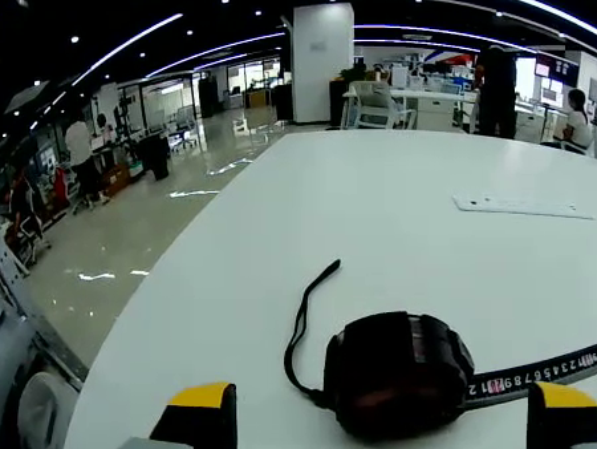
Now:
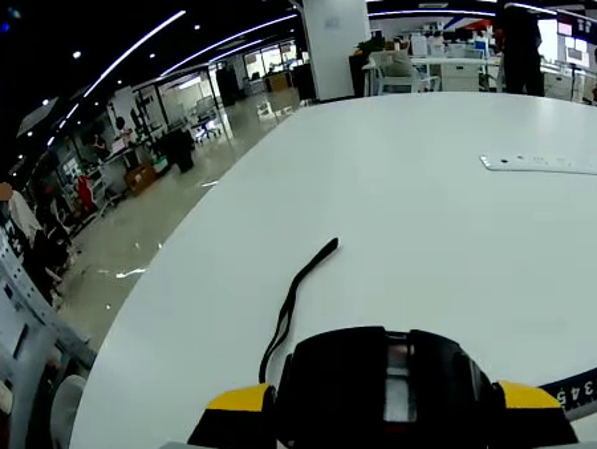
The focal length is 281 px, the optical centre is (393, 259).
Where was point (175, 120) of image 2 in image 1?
[154, 125]
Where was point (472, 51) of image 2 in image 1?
[450, 86]
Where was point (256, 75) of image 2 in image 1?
[237, 89]
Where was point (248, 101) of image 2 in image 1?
[226, 115]
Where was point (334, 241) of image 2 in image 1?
[337, 262]
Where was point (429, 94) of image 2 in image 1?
[406, 132]
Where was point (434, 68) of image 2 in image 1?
[411, 101]
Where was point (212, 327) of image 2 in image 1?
[230, 327]
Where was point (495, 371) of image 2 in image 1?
hidden
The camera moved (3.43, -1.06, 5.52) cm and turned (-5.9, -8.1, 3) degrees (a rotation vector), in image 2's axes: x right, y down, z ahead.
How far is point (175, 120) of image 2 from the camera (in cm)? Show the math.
Match in image 1: (154, 125)
Lens distortion: too large to triangulate
Depth by eye ≈ 340.5 cm
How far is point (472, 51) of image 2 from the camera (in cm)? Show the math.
Match in image 1: (450, 86)
Lens distortion: too large to triangulate
Depth by eye ≈ 347.3 cm
